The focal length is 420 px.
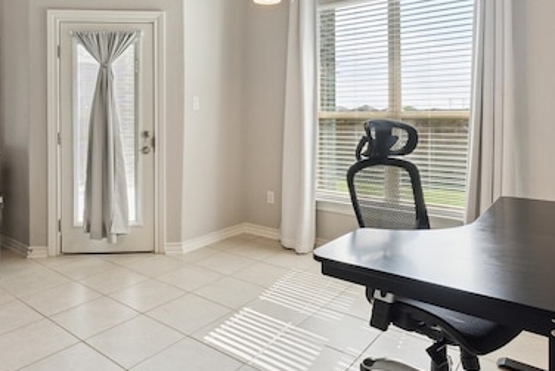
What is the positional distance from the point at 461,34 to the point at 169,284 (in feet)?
9.26

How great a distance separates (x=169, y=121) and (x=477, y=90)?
2414mm

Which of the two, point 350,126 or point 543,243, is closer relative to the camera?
point 543,243

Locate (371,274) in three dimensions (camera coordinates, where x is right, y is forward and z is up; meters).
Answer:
(0.25, 1.21, -0.23)

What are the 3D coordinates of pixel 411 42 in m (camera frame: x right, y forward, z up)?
(1.05, 3.33, 1.15)

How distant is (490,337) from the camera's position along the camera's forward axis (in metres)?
1.43

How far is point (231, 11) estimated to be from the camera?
398 cm

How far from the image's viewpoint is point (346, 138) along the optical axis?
3794 millimetres

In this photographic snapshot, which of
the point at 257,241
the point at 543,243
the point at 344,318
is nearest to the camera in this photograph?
the point at 543,243

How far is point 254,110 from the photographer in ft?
13.8

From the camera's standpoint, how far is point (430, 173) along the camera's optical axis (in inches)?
133

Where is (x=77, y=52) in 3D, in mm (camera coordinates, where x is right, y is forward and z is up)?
(-1729, 3334, 1147)

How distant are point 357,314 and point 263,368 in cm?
83

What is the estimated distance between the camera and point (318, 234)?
3.99 meters

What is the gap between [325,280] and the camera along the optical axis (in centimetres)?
329

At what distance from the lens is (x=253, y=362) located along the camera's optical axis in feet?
7.17

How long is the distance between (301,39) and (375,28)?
2.03 ft

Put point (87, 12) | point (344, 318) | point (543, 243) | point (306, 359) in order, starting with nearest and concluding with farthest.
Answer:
point (543, 243) → point (306, 359) → point (344, 318) → point (87, 12)

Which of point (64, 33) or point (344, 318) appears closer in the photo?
point (344, 318)

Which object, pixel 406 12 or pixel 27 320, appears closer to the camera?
pixel 27 320

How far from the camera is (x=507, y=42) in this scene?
277cm

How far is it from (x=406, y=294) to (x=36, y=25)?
11.7 feet

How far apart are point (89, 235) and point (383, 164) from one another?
2.67 m
